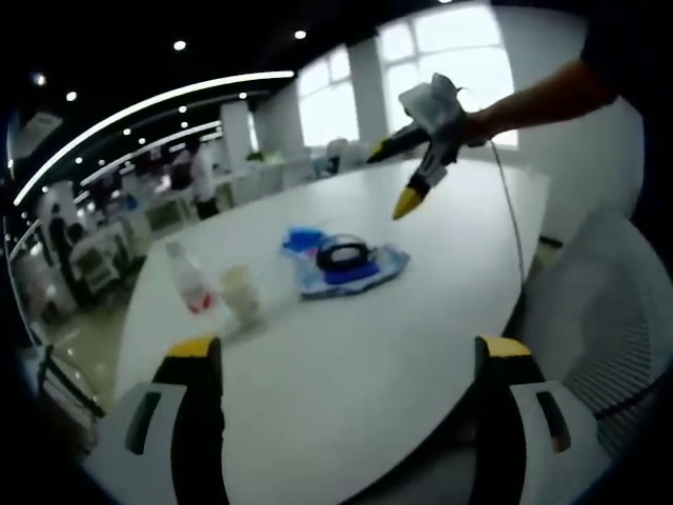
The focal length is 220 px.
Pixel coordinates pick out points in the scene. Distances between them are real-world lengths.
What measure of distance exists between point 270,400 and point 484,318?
1.038ft

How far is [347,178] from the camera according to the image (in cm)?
128.5

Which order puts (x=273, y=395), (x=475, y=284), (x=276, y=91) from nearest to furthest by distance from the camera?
(x=273, y=395)
(x=475, y=284)
(x=276, y=91)

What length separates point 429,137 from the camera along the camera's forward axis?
0.970 ft

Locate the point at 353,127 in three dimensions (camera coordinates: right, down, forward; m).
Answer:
(0.145, -1.988, 3.361)

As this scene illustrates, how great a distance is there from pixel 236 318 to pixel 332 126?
13.456 ft

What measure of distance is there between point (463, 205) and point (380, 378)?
0.66m

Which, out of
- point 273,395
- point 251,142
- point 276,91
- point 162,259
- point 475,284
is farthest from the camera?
point 251,142

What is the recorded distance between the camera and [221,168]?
5099 mm

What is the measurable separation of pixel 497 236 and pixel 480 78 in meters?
2.29

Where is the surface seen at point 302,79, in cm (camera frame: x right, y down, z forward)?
(-90.3, -353.1, 368.2)

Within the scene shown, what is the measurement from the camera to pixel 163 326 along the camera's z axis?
32.4cm

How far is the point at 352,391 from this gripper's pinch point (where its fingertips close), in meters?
0.15

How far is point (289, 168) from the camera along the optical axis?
247.4 centimetres

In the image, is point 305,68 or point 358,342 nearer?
point 358,342

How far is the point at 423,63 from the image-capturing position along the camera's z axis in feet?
6.28

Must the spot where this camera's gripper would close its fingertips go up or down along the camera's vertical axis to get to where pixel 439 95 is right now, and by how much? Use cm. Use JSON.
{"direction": "up", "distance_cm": 23.0}

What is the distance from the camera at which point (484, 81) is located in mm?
1507

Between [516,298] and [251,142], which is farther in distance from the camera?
[251,142]

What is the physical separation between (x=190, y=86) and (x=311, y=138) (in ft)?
9.13

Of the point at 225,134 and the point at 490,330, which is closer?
the point at 490,330

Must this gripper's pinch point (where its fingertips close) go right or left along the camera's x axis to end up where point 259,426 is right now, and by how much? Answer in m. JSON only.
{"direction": "left", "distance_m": 0.095}

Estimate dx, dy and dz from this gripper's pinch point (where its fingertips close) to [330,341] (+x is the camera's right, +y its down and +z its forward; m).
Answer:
(-0.018, 0.082, 0.170)

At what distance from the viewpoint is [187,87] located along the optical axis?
7.797 ft

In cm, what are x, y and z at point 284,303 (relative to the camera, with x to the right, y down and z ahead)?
(-10.7, 10.0, 37.7)

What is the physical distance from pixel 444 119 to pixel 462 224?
16.23 inches

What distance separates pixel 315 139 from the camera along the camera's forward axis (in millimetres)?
4208
